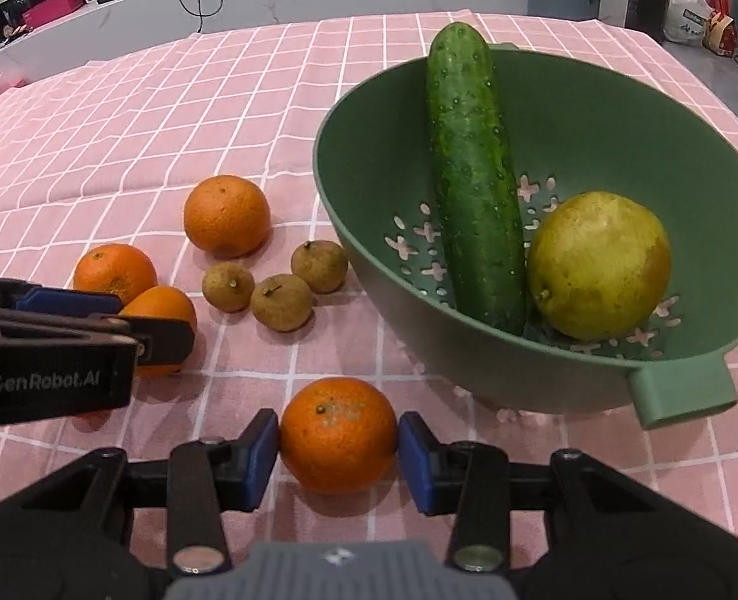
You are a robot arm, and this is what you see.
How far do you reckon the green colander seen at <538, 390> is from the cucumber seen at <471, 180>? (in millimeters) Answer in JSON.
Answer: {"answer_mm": 94}
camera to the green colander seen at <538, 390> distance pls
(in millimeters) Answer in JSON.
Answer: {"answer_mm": 134}
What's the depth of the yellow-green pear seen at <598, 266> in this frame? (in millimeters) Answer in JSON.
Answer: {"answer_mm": 169}
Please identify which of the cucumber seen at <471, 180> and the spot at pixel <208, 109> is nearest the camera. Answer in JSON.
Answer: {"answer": "cucumber seen at <471, 180>"}
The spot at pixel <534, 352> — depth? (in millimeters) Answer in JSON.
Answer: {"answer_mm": 115}
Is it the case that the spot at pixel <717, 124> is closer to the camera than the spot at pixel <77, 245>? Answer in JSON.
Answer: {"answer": false}
